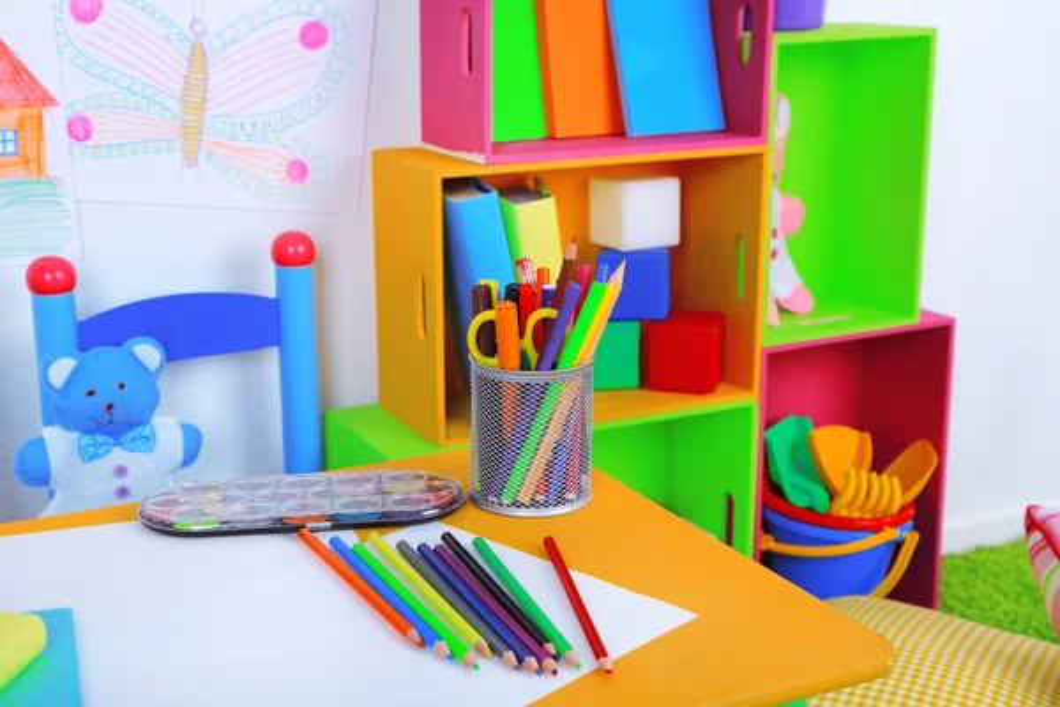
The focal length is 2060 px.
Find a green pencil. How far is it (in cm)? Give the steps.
Position in the image: (553, 393)
Endpoints: (506, 502), (601, 283)
Span in the image = √((601 − 506)² + (502 − 283)²) = 239 px
Real span ≈ 18.6 cm
Depth = focal length × real span / span in the image = 2060 × 18.6 / 239 = 160.3 cm
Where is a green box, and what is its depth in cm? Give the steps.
Position in the image: (855, 174)
Endpoints: (852, 333), (859, 25)
Span in the image = √((859 − 852)² + (333 − 25)²) = 308 px
Real span ≈ 34.3 cm
Depth = focal length × real span / span in the image = 2060 × 34.3 / 308 = 229.4 cm
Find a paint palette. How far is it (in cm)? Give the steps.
Position in the image: (299, 502)
Endpoints: (140, 513), (465, 495)
Span in the image = √((465 − 140)² + (513 − 495)²) = 325 px
Real span ≈ 25.2 cm
Depth = focal length × real span / span in the image = 2060 × 25.2 / 325 = 159.7 cm
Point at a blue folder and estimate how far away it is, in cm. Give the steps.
Position in the image: (472, 251)
Endpoints: (465, 380), (477, 179)
Span in the image = √((477 − 465)² + (380 − 179)²) = 201 px
Real span ≈ 18.8 cm
Depth = focal length × real span / span in the image = 2060 × 18.8 / 201 = 192.7 cm
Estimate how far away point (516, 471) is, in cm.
159.9
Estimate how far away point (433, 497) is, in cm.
161.1
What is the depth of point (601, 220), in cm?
210.5
